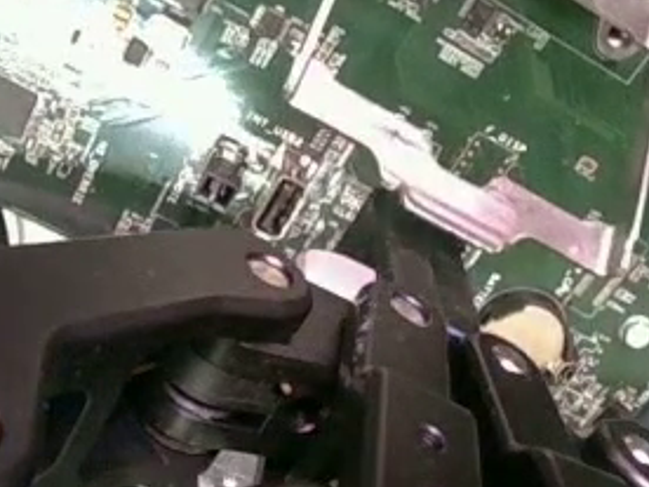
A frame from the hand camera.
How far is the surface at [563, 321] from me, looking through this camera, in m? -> 0.212 metres
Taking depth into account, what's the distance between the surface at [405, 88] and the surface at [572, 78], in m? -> 0.034 metres
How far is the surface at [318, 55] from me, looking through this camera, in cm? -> 19.0 centimetres
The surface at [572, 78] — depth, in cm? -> 19.1 centimetres
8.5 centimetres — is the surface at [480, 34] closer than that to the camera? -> no
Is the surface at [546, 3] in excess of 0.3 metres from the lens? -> no
